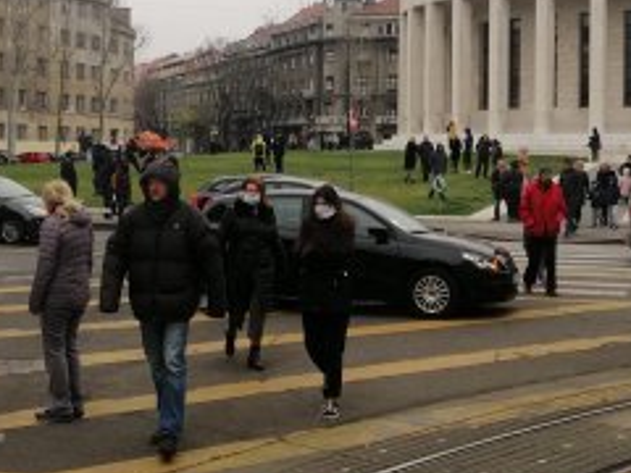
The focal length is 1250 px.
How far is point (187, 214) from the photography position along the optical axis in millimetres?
8092

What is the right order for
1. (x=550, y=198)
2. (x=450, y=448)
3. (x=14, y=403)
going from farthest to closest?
(x=550, y=198), (x=14, y=403), (x=450, y=448)

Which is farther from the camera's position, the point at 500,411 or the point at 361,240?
the point at 361,240

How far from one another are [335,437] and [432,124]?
63646 millimetres

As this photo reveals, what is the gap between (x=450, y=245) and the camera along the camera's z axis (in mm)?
14335

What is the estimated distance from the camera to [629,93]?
209 feet

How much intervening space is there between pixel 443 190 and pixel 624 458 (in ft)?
92.3

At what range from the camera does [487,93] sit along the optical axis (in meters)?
68.6

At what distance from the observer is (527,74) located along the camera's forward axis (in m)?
66.1

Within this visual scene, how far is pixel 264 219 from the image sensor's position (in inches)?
472

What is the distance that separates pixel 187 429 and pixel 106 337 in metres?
4.32

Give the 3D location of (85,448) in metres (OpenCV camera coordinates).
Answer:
(-1.45, 1.33, 8.09)

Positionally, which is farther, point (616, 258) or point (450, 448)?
point (616, 258)

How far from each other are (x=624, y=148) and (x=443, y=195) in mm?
24973

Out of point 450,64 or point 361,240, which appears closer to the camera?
point 361,240

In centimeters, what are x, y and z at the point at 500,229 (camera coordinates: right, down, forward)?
(429, -16, 2881)

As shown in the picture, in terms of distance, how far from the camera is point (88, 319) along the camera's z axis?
14125 millimetres

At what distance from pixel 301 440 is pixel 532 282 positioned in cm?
891

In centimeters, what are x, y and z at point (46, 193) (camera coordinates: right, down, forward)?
(-200, -33, 937)

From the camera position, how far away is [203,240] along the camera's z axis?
8.04m

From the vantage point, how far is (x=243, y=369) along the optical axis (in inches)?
438

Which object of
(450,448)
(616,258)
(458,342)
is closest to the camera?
(450,448)

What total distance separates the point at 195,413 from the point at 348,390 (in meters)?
1.43
